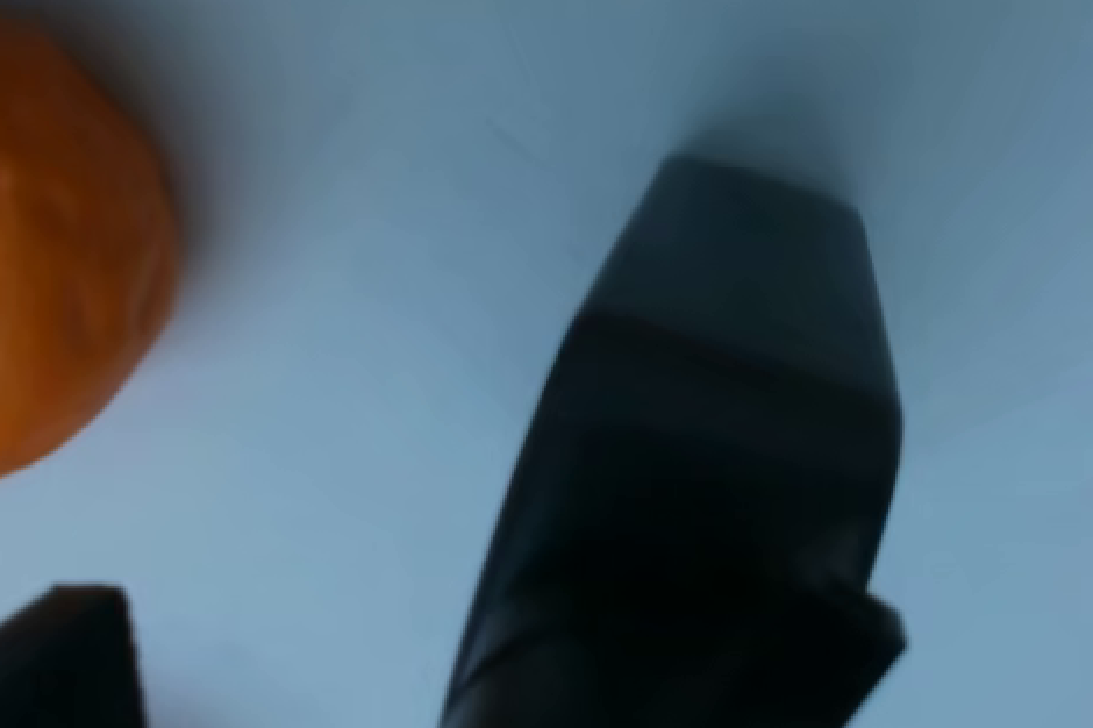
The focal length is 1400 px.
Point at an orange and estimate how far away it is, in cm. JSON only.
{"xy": [33, 215], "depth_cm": 18.9}
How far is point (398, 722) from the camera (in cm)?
26.3
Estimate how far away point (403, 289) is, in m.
0.245
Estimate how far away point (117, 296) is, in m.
0.201
